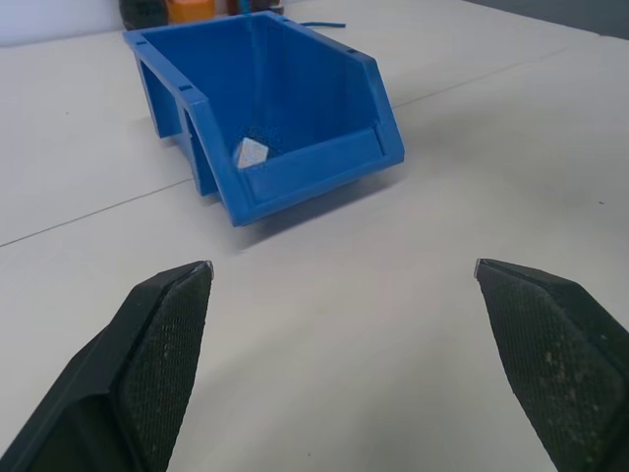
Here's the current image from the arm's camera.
Question: How far away from the viewer does pixel column 355, row 178 sit? Answer in centimeters. Just the number.
Answer: 27.0

Question: How far away from the viewer does the bin at pixel column 295, row 177 sit? Answer in centimeters. Just the number.
Answer: 24.7

Question: How far away from the viewer does pixel column 196, row 290 sit? Answer in centimeters. Just the number.
Answer: 9.0

Question: How far away from the viewer does pixel column 155, row 384 sit? Answer in centimeters. Just the number.
Answer: 6.7

